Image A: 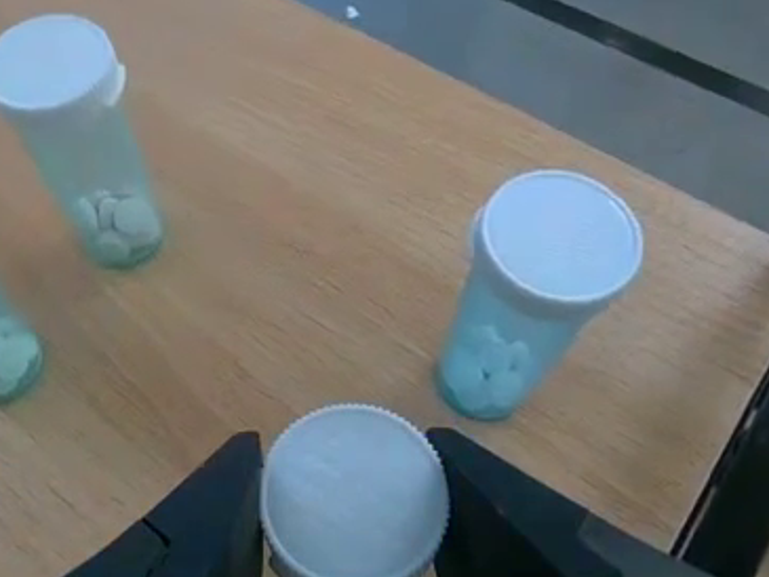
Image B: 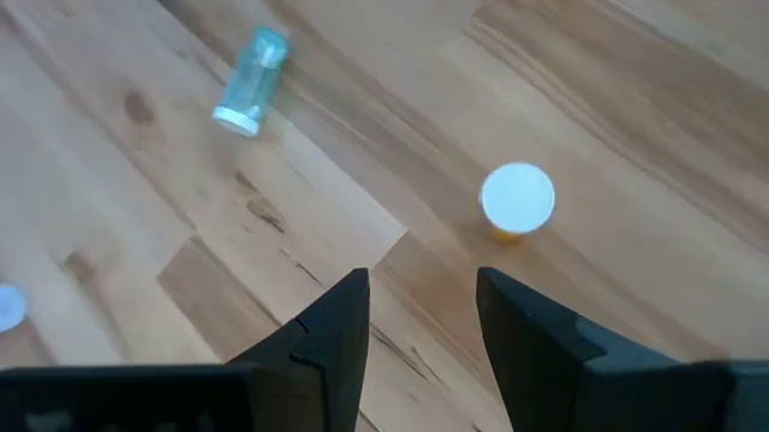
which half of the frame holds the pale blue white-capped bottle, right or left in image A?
Right
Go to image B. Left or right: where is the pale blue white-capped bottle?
Left
